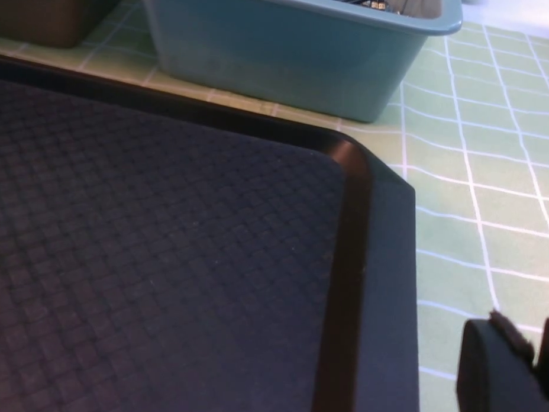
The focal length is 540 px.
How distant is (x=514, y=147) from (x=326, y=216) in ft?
0.575

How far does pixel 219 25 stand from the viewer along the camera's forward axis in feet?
1.151

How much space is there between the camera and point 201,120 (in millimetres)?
362

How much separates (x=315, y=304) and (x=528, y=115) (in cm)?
27.7

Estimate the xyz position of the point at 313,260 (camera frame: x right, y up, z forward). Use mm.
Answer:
(21, -30, 288)

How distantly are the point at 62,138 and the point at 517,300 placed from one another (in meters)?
0.279

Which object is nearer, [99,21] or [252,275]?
[252,275]

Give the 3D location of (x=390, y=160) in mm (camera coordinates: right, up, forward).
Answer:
(79, 31, 362)

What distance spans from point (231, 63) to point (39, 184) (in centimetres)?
14.8

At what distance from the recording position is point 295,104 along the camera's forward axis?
39.3 centimetres

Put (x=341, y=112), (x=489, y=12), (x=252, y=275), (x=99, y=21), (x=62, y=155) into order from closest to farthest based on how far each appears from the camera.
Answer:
(x=252, y=275), (x=62, y=155), (x=341, y=112), (x=99, y=21), (x=489, y=12)

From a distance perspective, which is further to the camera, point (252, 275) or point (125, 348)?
point (252, 275)

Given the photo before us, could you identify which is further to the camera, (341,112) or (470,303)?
(341,112)

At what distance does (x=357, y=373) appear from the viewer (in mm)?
215

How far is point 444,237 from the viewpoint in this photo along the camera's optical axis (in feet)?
1.027

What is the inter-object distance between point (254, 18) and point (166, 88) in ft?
0.300

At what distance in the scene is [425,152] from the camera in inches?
14.72

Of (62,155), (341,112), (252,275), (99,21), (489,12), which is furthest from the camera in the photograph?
(489,12)

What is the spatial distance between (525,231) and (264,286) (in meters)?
0.171

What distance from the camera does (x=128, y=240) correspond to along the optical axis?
0.284 m

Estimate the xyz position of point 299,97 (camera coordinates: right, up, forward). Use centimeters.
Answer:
(1.8, 7.8, 38.6)

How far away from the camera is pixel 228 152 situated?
347mm

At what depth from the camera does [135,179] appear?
31.8cm
